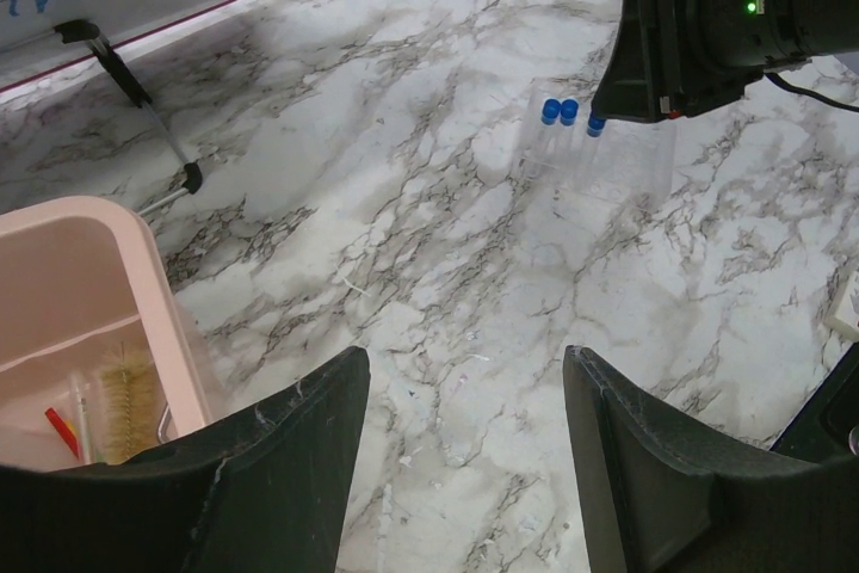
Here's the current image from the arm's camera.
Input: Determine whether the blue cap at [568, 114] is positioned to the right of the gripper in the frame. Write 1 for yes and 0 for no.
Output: 1
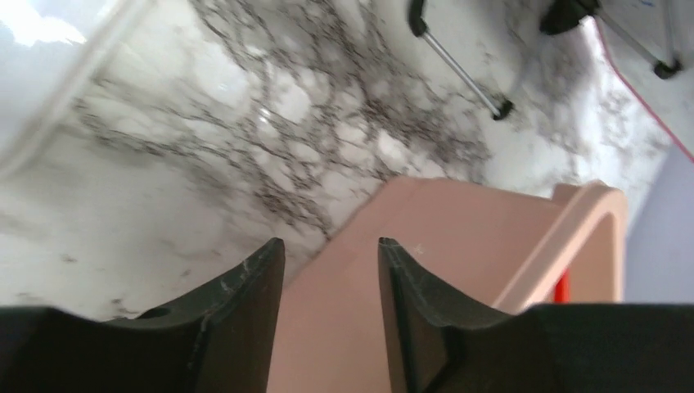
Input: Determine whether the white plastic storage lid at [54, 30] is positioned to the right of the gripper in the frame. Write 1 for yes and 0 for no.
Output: 0
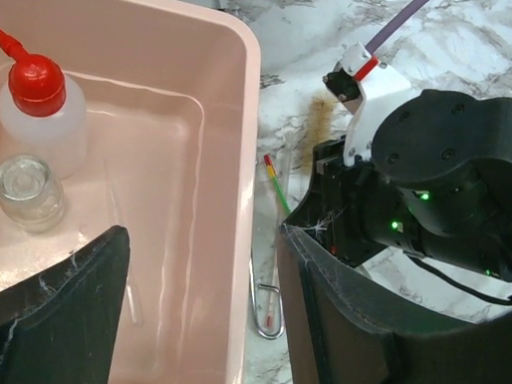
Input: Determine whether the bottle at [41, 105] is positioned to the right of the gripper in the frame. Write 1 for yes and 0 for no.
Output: 0
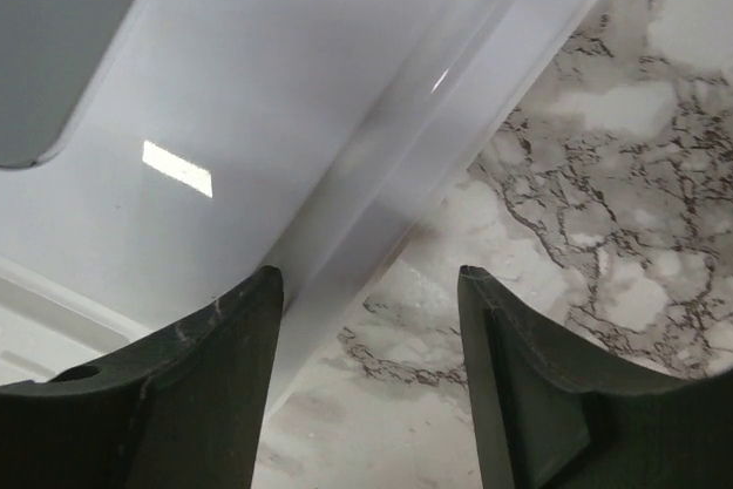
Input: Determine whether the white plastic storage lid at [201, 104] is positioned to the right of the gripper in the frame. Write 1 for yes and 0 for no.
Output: 0
